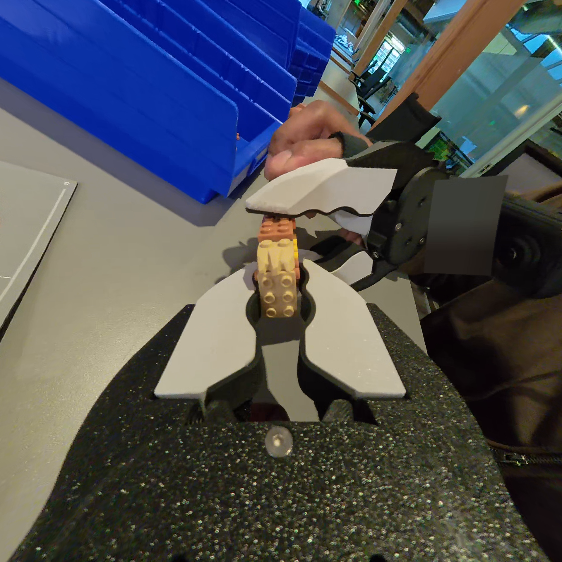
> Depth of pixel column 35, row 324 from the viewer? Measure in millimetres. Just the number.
128
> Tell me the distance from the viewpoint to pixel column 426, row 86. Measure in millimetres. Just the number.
1248
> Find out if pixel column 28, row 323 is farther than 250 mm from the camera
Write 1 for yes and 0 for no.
0
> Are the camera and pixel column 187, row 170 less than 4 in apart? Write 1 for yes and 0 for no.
0
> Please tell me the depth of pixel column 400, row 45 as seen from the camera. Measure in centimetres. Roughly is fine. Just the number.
474
